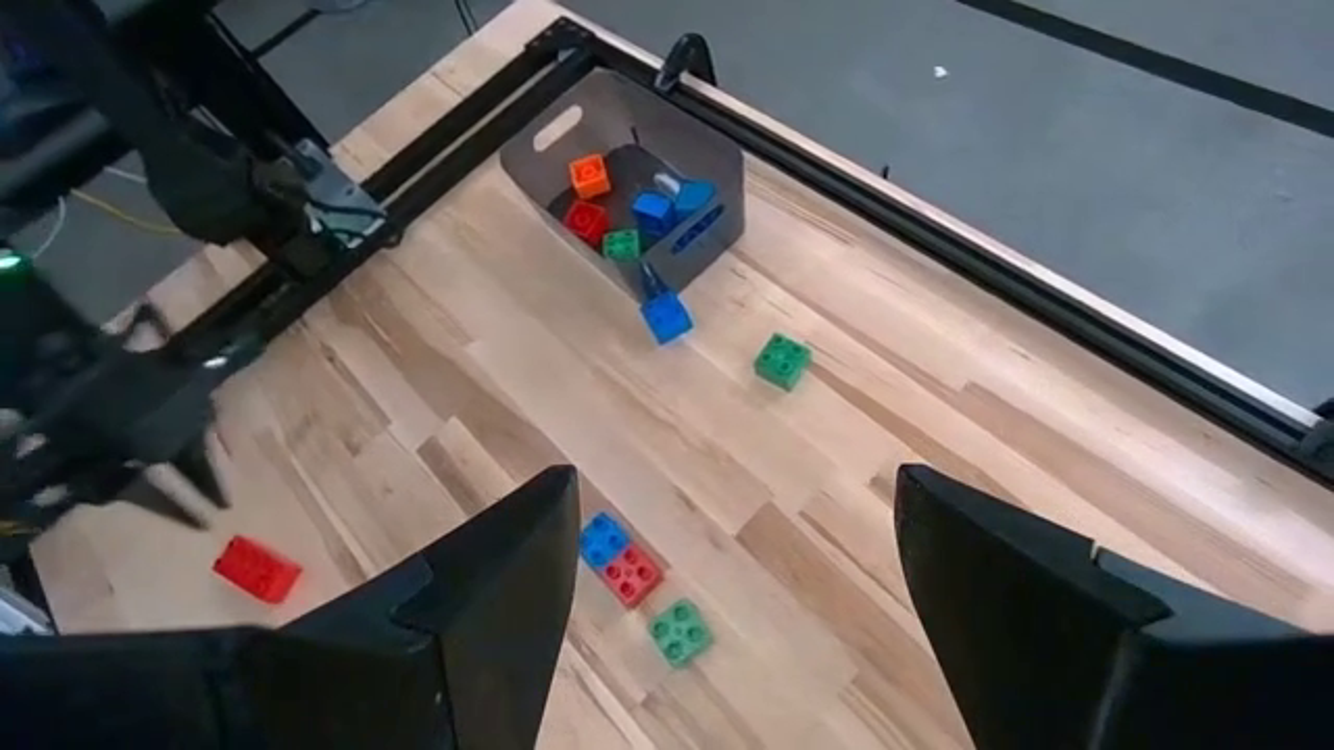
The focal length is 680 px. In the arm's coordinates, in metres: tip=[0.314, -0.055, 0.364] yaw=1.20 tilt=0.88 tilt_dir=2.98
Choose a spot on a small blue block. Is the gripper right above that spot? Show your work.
Small blue block: pixel (605, 540)
Where the gripper would land: (838, 676)
Offset right in the picture ≈ -0.152 m
Offset up in the picture ≈ 0.089 m
Picture right, in the arm's axes = (cos(yaw), sin(yaw)) = (cos(1.20), sin(1.20)) = (0.362, 0.932)
Picture up, in the arm's axes = (-sin(yaw), cos(yaw)) = (-0.932, 0.362)
Move = offset right × picture right + offset up × picture up = -0.152 × (0.362, 0.932) + 0.089 × (-0.932, 0.362) = (-0.138, -0.109) m
Target = tip + move = (0.314, -0.055) + (-0.138, -0.109) = (0.176, -0.164) m
Distance to move = √((-0.138)² + (-0.109)²) = 0.176 m
Lined up (within 0.02 m)? 0.176 ≥ 0.02, so no
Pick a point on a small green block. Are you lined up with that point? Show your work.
Small green block: pixel (678, 628)
Where the gripper would land: (838, 676)
Offset right in the picture ≈ -0.099 m
Offset up in the picture ≈ 0.029 m
Picture right, in the arm's axes = (cos(yaw), sin(yaw)) = (cos(1.20), sin(1.20)) = (0.362, 0.932)
Picture up, in the arm's axes = (-sin(yaw), cos(yaw)) = (-0.932, 0.362)
Move = offset right × picture right + offset up × picture up = -0.099 × (0.362, 0.932) + 0.029 × (-0.932, 0.362) = (-0.063, -0.082) m
Target = tip + move = (0.314, -0.055) + (-0.063, -0.082) = (0.251, -0.137) m
Distance to move = √((-0.063)² + (-0.082)²) = 0.103 m
Lined up (within 0.02 m)? 0.103 ≥ 0.02, so no
